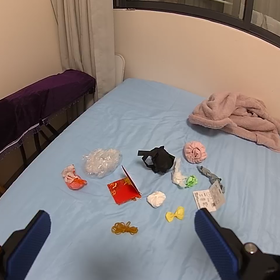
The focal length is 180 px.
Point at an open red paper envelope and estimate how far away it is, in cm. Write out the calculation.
Position in the image: (124, 191)
Edges: (111, 194), (132, 181)
Size in the image = sqrt((132 - 111)^2 + (194 - 181)^2) = 25 px
True size: about 8.6 cm
Depth = focal length * true size / size in the image = 180 * 8.6 / 25 = 61.9 cm
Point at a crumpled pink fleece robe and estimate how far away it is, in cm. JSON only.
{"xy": [240, 119], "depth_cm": 74.3}
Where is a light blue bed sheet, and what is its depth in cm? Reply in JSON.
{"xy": [92, 111], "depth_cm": 90.2}
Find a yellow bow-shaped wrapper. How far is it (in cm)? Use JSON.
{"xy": [175, 214], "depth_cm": 53.9}
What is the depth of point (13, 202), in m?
0.579
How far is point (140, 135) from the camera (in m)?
0.772
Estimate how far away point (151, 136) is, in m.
0.767
